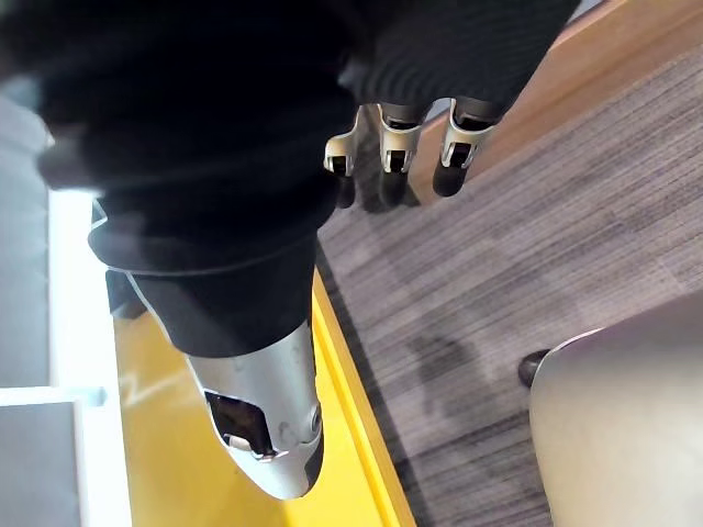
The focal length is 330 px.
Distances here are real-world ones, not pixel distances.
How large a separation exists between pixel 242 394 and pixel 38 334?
1.125 metres

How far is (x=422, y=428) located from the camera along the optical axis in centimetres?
59.6

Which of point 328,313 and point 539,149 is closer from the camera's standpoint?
point 328,313

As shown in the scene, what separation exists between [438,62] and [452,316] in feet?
1.953

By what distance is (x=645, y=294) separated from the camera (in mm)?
502

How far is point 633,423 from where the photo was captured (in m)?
0.128

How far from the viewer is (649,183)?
1.743ft

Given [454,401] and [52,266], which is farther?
[52,266]

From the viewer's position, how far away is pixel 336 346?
1.592ft

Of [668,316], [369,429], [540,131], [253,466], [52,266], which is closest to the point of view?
[253,466]

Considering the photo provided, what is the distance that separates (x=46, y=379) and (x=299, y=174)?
3.672 feet

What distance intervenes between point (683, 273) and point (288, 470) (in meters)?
0.652

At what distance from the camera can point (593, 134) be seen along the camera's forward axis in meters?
0.584

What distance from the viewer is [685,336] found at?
0.425ft

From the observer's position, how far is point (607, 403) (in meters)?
0.136

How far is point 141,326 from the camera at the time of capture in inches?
25.72

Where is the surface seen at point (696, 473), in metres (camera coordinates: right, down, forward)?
(0.122, 0.068, 0.111)

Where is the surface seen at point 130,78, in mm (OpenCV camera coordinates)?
(-25, -24, 40)

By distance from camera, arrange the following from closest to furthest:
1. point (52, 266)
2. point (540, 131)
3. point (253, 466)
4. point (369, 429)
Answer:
point (253, 466) < point (369, 429) < point (540, 131) < point (52, 266)

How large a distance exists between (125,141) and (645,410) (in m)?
0.179

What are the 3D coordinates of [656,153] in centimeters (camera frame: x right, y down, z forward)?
(50.8, -19.9, 53.6)

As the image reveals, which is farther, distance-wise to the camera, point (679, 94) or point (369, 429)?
point (679, 94)

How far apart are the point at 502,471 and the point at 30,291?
3.948ft
